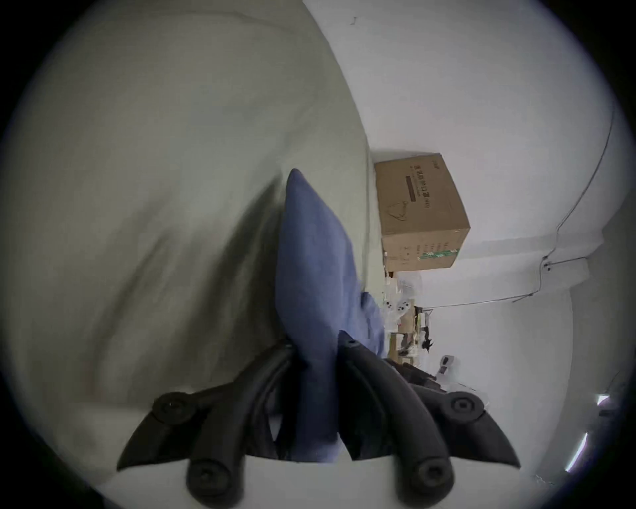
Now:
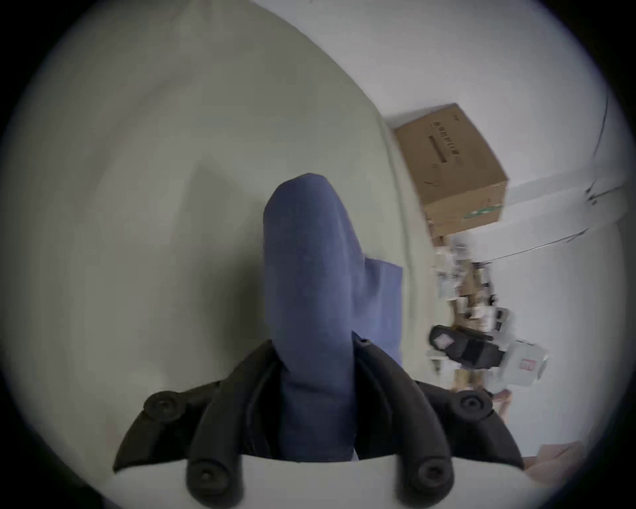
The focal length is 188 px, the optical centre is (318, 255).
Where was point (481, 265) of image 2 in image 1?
[422, 311]
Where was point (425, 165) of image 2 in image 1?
[394, 201]
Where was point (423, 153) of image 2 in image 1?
[395, 189]
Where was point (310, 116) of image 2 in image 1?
[318, 102]
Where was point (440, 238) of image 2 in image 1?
[391, 273]
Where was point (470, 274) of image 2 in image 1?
[411, 315]
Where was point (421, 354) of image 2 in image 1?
hidden
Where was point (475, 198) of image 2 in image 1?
[434, 240]
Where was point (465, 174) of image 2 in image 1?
[430, 216]
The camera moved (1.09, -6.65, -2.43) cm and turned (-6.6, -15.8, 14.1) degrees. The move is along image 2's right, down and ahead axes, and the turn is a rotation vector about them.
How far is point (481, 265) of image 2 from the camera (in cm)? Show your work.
Same point in image 1: (422, 311)
Lens distortion: too large to triangulate
Depth by eye ≈ 206.3 cm
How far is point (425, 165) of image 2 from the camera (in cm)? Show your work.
Same point in image 1: (394, 201)
Lens distortion: too large to triangulate
Depth by eye ≈ 82.1 cm
